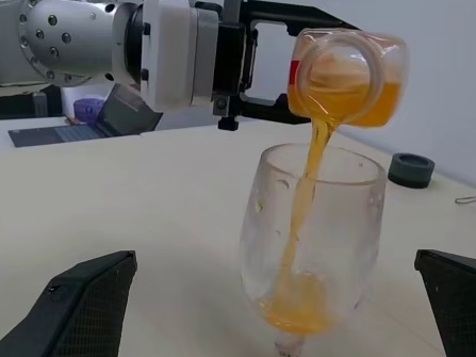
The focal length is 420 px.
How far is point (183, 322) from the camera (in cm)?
33.7
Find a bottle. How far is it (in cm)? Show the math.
Location: (347, 74)
Opposite edges: (291, 69), (403, 87)
Apparent span = sqrt((403 - 291)**2 + (87 - 69)**2) = 113 px
Real span ~ 5.4 cm
Depth = focal length * real span / apparent span = 420 * 5.4 / 113 = 20.1 cm
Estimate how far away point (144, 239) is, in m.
0.441
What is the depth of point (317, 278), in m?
0.197
